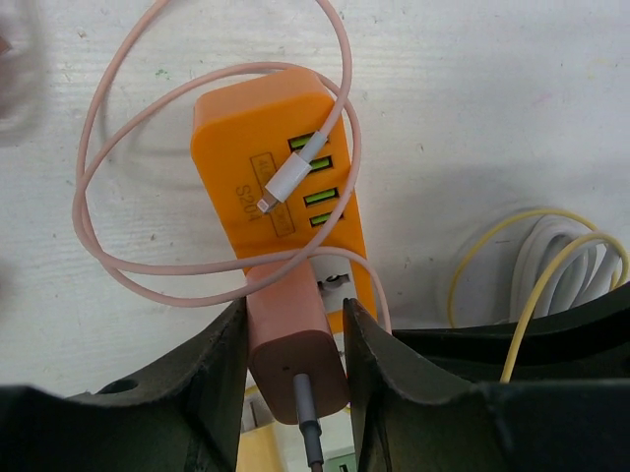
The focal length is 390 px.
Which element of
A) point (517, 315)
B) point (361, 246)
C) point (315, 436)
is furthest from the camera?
point (517, 315)

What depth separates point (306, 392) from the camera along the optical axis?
0.370 ft

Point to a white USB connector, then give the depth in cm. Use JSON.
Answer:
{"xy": [287, 176], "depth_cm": 12.4}

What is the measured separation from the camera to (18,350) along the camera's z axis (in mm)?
195

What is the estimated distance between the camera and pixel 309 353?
4.49 inches

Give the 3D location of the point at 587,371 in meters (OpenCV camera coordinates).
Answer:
(0.093, 0.046, 0.133)

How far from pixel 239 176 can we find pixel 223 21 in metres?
0.086

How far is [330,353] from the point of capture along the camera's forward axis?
0.115 meters

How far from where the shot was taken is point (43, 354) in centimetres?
19.8

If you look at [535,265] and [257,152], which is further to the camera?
[535,265]

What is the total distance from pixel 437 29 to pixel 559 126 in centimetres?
9.2

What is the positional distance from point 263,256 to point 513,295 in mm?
181

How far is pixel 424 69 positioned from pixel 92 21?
5.93 inches

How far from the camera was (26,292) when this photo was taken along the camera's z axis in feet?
0.612

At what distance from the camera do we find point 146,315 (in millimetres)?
203

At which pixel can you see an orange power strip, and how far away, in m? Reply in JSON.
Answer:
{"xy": [258, 129], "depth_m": 0.120}

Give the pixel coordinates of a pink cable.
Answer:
(83, 189)

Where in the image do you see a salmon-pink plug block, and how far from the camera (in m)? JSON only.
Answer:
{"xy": [293, 339], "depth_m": 0.111}

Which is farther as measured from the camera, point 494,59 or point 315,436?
point 494,59

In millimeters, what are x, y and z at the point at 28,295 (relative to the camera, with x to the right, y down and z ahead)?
(-145, 28, 187)

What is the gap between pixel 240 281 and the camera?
0.208m
